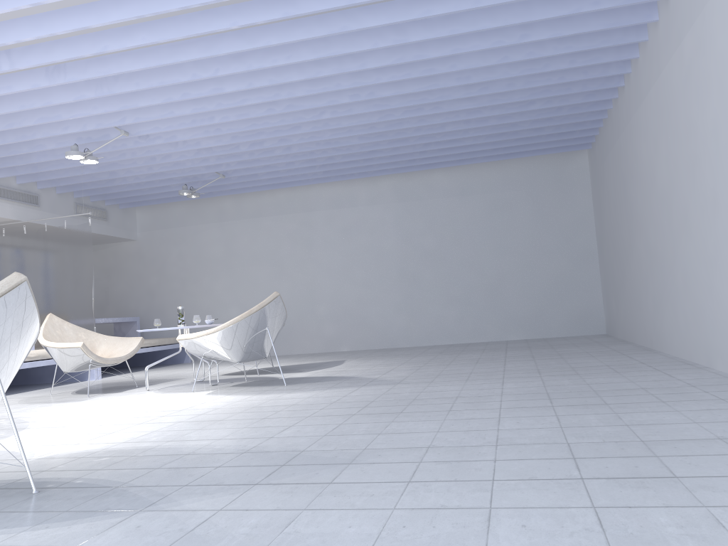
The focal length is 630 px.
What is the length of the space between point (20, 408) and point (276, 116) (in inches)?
136

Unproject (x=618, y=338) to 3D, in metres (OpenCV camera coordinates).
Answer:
(3.04, 0.78, 7.55)

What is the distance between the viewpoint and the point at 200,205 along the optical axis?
32.8 feet

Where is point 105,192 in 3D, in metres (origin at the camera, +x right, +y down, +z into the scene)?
(-3.56, -1.11, 8.69)

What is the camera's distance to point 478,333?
29.3 ft

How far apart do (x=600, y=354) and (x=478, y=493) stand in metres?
4.26

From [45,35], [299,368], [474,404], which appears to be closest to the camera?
[474,404]

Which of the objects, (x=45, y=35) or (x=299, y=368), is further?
(x=299, y=368)

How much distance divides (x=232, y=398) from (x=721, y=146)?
3451 millimetres

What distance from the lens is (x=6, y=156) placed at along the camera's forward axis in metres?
6.59

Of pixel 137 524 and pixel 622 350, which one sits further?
pixel 622 350

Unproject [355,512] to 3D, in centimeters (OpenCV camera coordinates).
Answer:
(-2, 63, 166)

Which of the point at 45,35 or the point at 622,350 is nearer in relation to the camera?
the point at 45,35

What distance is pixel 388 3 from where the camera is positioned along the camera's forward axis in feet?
13.9

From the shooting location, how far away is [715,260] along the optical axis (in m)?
3.78

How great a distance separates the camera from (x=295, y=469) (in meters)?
2.18

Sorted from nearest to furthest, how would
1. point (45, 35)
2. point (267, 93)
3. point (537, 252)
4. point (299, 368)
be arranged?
point (45, 35), point (267, 93), point (299, 368), point (537, 252)

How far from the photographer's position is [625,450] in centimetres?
209

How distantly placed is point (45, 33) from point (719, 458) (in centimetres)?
431

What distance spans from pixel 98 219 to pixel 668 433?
8704 mm

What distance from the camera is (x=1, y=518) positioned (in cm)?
186

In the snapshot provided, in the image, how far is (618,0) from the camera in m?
4.25

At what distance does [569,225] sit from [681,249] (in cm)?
429
